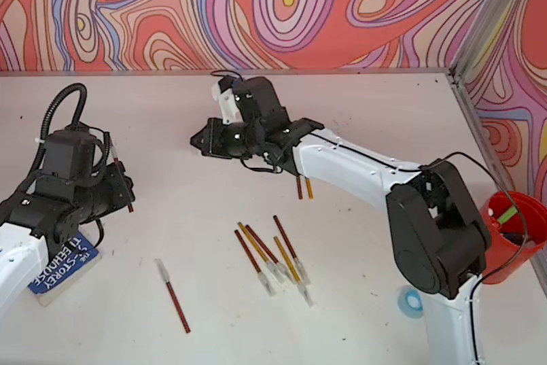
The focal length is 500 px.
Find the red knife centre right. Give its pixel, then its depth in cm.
(302, 270), 90.6 cm
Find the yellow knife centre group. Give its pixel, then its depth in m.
(240, 225), 0.967 m
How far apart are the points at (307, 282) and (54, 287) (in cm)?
44.6
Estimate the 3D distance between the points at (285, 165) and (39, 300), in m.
0.479
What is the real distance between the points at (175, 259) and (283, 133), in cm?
34.5
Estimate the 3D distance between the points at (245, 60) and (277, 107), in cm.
49.5
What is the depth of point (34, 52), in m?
1.215
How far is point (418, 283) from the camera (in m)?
0.567
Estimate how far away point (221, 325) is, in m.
0.846
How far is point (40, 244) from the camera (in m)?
0.542
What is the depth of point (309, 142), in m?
0.695
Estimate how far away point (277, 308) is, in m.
0.874
